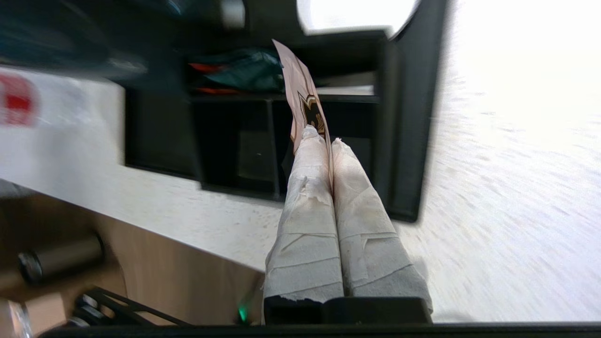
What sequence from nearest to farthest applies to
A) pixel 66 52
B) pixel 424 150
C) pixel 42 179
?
pixel 66 52 < pixel 424 150 < pixel 42 179

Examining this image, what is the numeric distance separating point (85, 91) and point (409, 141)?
1.400 feet

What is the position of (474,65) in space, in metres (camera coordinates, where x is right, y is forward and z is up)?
(0.128, 0.222, 0.078)

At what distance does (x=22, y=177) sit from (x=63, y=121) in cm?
15.3

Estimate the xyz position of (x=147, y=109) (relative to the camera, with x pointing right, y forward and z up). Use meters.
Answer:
(-0.185, 0.360, 0.074)

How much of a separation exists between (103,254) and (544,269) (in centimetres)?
214.5

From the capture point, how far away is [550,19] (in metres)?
0.200

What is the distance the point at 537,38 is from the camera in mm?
204

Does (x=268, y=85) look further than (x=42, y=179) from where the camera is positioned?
No

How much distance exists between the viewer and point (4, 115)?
35.1 centimetres

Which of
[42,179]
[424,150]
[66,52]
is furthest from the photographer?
[42,179]

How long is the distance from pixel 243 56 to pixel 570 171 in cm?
23.5

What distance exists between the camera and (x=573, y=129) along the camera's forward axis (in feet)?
0.661

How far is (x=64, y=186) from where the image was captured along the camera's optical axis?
0.449 meters

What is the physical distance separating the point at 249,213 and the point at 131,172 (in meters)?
0.182

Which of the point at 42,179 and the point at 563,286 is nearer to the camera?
the point at 563,286

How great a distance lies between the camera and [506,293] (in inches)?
9.04

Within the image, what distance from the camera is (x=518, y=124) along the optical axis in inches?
8.43

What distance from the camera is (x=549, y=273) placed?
0.216 m

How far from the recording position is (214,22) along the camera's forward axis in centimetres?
22.5

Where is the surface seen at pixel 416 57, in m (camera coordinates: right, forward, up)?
(0.090, 0.237, 0.090)

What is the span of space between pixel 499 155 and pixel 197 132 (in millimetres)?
236

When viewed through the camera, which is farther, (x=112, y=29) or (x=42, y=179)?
(x=42, y=179)
